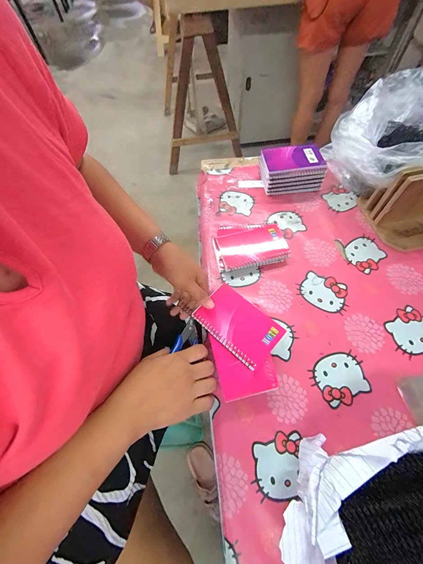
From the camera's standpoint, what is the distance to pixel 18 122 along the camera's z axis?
196 mm

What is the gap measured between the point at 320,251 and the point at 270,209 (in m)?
0.152

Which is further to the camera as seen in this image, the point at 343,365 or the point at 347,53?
the point at 347,53

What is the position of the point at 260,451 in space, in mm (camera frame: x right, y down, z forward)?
(69, 241, 355)

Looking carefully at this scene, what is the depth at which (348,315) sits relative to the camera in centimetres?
44.6

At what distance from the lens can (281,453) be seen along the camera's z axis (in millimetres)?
353

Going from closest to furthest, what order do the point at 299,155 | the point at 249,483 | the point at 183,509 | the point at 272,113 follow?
the point at 249,483
the point at 299,155
the point at 183,509
the point at 272,113

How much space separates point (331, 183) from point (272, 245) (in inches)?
10.07

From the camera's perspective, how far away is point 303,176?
56.3cm

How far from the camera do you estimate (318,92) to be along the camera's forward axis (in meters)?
1.309

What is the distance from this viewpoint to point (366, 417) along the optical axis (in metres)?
0.369

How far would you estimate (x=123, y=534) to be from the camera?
371 mm

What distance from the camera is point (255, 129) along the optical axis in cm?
182.4

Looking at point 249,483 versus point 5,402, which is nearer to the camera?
point 5,402

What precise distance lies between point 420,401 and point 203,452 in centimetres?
78.9

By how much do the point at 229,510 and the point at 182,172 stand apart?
69.33 inches

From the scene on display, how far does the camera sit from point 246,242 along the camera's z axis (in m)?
0.519

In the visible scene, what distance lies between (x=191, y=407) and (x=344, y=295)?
337 mm

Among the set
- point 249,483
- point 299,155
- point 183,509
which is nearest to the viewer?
point 249,483

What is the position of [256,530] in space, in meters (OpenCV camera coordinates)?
(0.056, 0.313, 0.314)

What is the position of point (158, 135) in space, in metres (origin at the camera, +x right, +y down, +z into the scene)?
(-0.404, -1.113, 1.893)

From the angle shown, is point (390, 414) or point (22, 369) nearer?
point (22, 369)

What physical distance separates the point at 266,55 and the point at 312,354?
167.9cm
